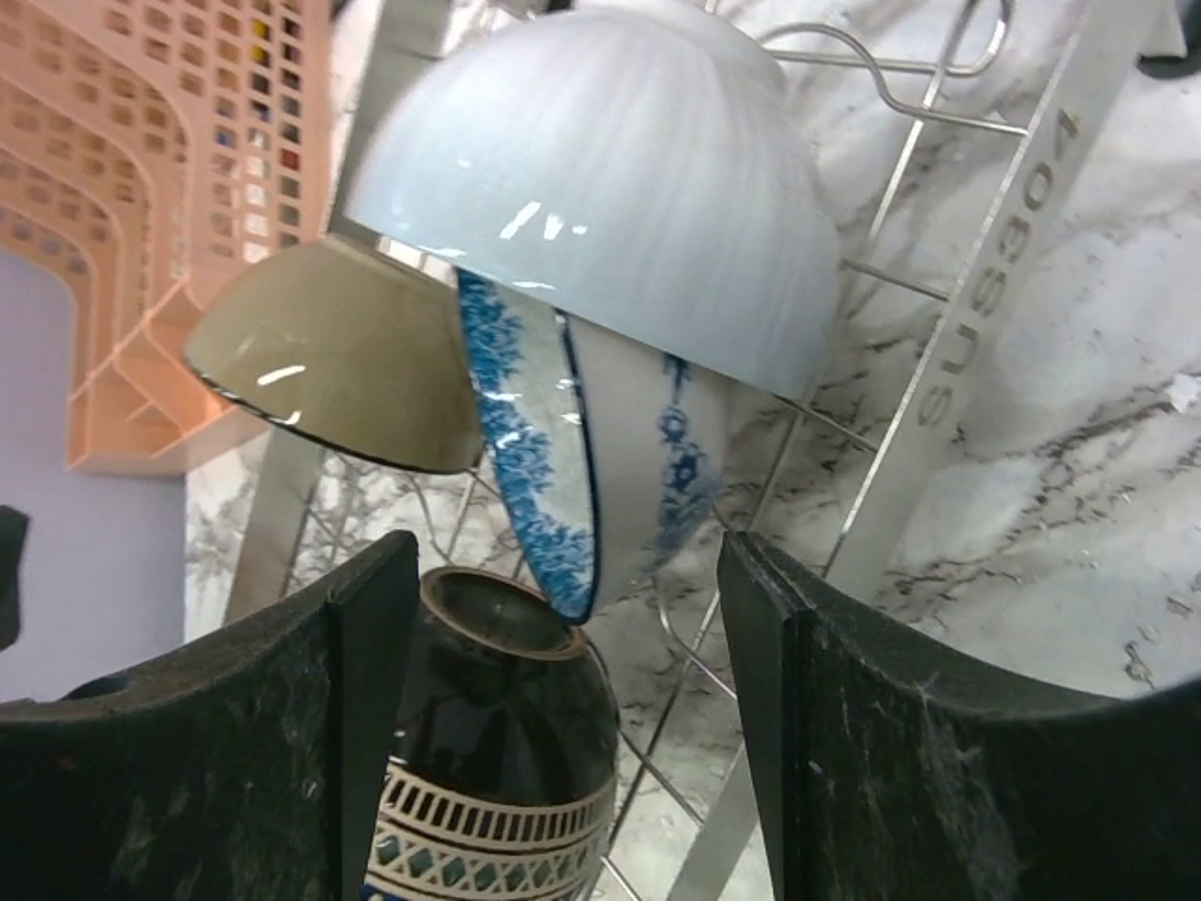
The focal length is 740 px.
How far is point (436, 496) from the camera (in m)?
0.385
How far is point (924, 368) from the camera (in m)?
0.141
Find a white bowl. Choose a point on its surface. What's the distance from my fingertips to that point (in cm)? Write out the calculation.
Where the fingertips would meet: pixel (570, 544), depth ~ 14.9 cm
White bowl: pixel (607, 160), depth ~ 12.7 cm
Ahead = object depth - fingertip depth = 12.7 - 14.9 = -2.2 cm
Right of the fingertips ~ 0.7 cm
Down from the fingertips ~ -6.9 cm
Total distance = sqrt(ahead**2 + right**2 + down**2) = sqrt((-2.2)**2 + 0.7**2 + (-6.9)**2) = 7.3 cm
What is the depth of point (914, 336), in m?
0.218
